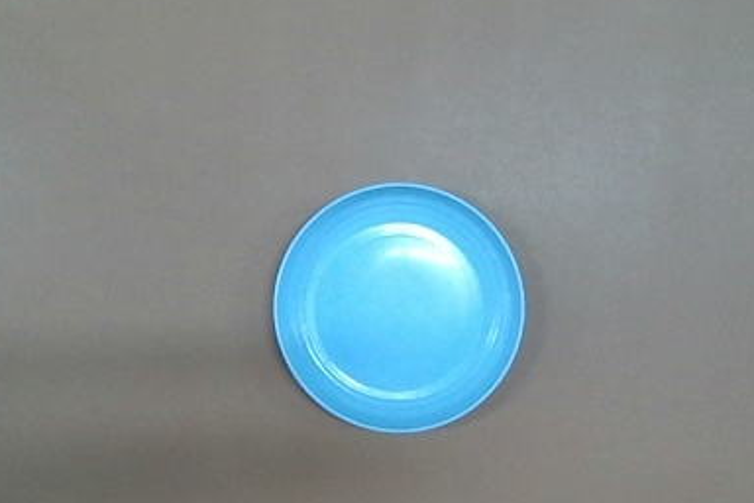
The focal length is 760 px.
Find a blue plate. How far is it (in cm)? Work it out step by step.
Position in the image: (399, 291)
Opposite edges: (275, 308), (525, 308)
Size in pixels = 525 − 275 = 250 px
Actual size ≈ 19.7 cm
Distance from the camera = focal length × actual size ÷ size in pixels = 760 × 19.7 ÷ 250 = 59.9 cm
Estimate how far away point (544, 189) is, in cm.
60.6
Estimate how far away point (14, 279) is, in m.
0.628
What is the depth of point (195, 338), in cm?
63.0
